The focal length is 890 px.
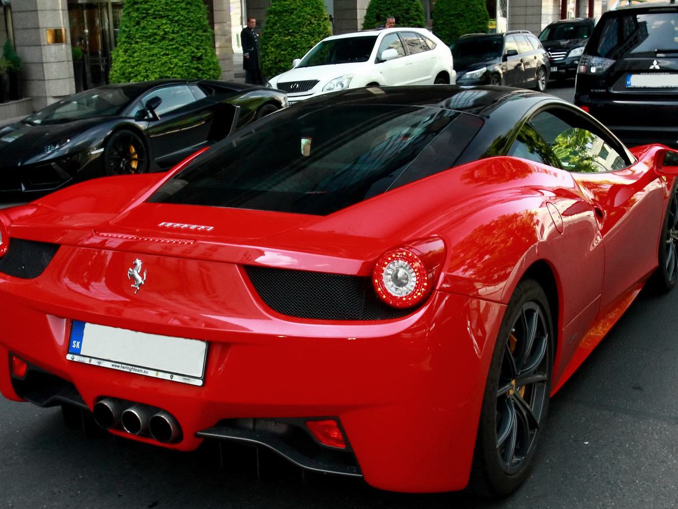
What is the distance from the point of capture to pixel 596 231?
12.1 feet

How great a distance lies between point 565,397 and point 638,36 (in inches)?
248

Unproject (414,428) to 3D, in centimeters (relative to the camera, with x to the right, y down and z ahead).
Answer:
(22, 50, 256)

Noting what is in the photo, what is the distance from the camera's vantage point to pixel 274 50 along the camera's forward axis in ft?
67.9

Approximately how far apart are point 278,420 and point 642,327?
2946 millimetres

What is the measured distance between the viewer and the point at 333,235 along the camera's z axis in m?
2.70

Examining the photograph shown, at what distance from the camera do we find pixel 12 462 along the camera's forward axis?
333 cm

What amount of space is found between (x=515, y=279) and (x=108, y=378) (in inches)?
52.4

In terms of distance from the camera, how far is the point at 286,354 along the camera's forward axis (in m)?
2.52

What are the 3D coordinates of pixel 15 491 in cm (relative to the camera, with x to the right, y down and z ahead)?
(-115, 84, 311)

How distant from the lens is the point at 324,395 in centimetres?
254

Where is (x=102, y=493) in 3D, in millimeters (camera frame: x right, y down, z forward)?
(-830, 839, 3074)

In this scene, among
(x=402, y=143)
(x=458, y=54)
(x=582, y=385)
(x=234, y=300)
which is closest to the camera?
(x=234, y=300)

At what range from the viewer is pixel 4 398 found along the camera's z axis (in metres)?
4.00

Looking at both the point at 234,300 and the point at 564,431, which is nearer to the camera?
the point at 234,300

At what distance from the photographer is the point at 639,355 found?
177 inches

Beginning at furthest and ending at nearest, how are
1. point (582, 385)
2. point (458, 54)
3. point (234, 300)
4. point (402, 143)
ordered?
1. point (458, 54)
2. point (582, 385)
3. point (402, 143)
4. point (234, 300)

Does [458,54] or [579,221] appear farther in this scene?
[458,54]

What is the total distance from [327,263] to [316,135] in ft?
3.98

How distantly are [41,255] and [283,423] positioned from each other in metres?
1.07

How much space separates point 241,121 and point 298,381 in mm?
9583

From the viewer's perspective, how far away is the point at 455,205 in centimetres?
291
